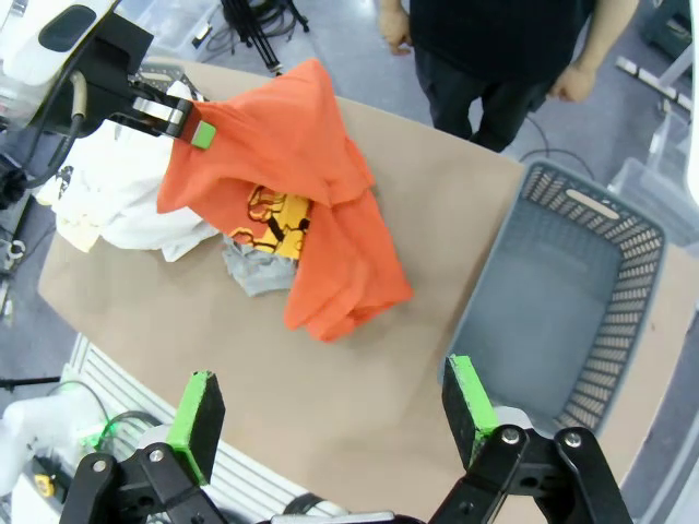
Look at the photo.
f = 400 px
So how far away from us is the surface at (73, 382) in this picture?

It's roughly 31.5 inches from the lens.

Please estimate how far the surface at (199, 79) lies from the surface at (73, 382).

I get 30.6 inches.

depth of the surface at (123, 200)

Looks like 19.7 inches.

In terms of distance to the camera, which is greater: the surface at (199, 79) or the surface at (549, 106)?

The surface at (549, 106) lies farther out.

Between the surface at (537, 116) and the surface at (27, 278), which is further from where the shot was taken?

The surface at (27, 278) is farther.

How much distance lies between the surface at (537, 116) and the surface at (27, 278), point to point?

Just about 109.9 inches.

What's the distance to the surface at (447, 464) from the camera position?

The depth is 20.6 inches.

